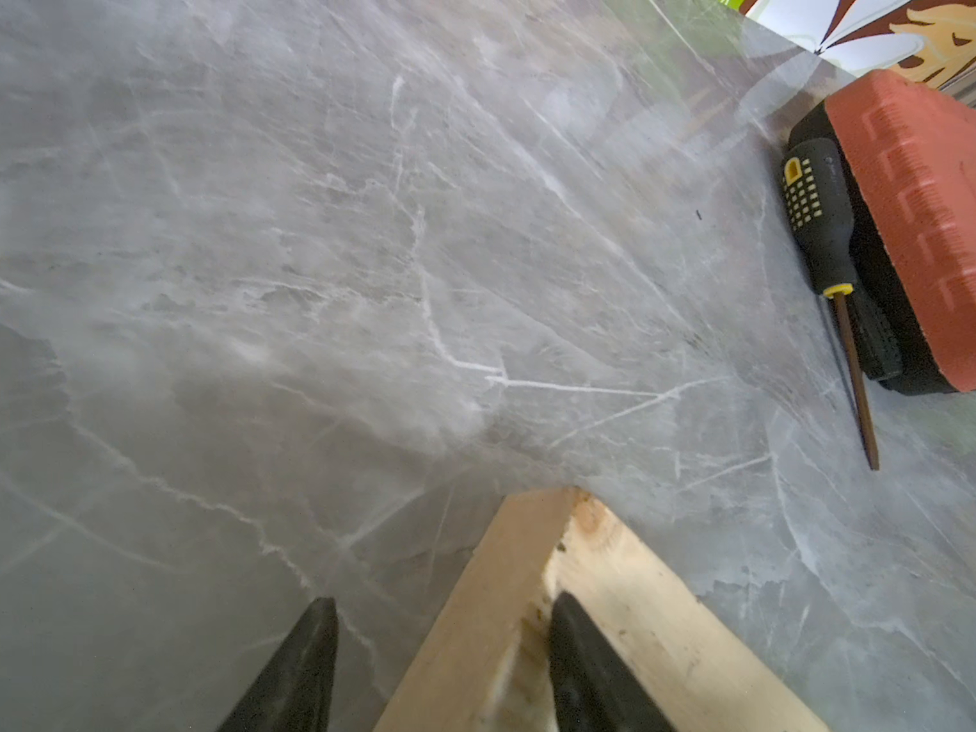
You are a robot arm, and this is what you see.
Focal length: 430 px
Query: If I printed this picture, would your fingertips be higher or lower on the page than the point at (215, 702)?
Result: Higher
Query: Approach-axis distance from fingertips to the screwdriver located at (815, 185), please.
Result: About 224 millimeters
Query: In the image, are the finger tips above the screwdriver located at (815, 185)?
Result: No
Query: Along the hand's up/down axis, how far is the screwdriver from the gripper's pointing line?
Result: 68 millimeters up
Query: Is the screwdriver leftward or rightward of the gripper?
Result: Right
